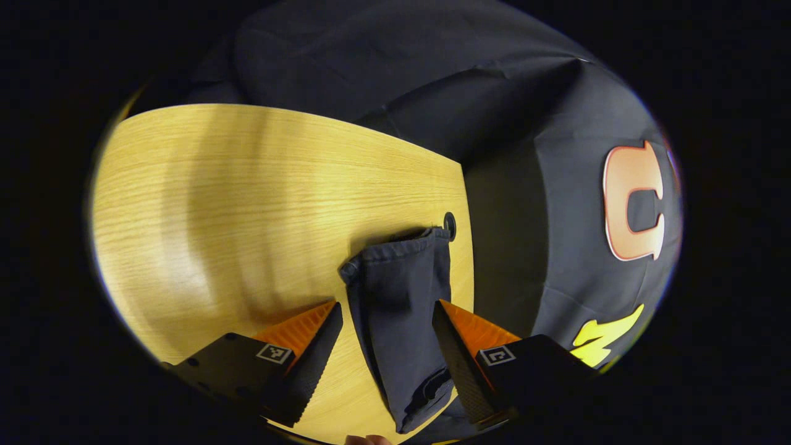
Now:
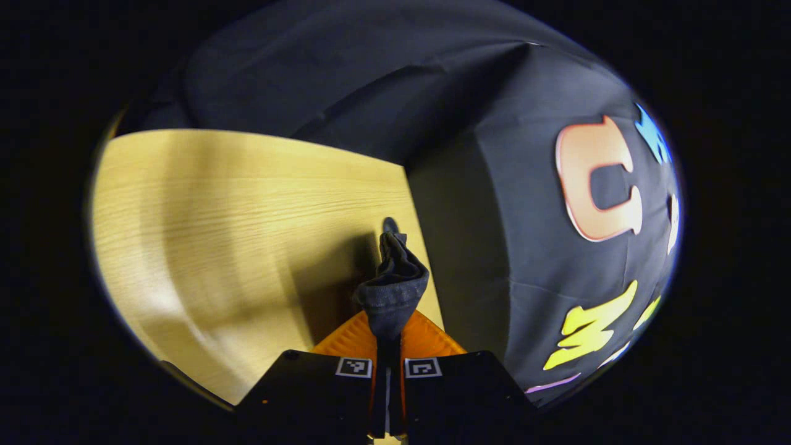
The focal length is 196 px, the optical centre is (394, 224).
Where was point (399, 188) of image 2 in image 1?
[457, 185]
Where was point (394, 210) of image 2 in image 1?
[451, 206]
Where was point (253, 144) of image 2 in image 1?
[341, 134]
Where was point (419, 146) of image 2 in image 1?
[477, 147]
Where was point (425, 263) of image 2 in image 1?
[470, 260]
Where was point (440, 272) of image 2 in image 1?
[482, 269]
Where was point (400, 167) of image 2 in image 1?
[459, 165]
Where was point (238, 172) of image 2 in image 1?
[329, 160]
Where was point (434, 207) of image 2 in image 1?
[487, 207]
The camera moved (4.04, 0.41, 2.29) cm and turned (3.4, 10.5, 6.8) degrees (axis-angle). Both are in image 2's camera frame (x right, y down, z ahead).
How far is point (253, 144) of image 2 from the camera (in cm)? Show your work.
In image 1: (341, 134)
Lens distortion: too large to triangulate
Depth: about 13.0 cm
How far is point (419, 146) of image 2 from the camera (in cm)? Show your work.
In image 1: (477, 147)
Lens distortion: too large to triangulate
Depth: about 39.5 cm
